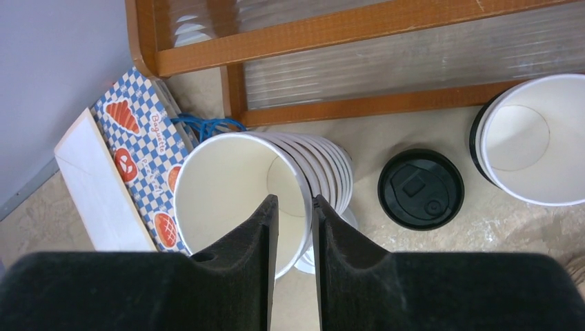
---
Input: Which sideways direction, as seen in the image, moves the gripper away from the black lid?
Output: left
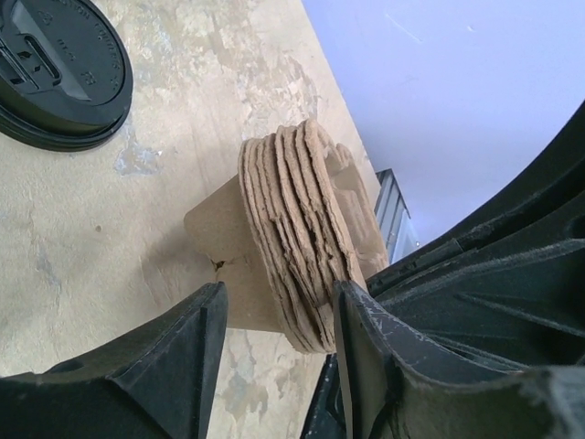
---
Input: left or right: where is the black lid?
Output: left
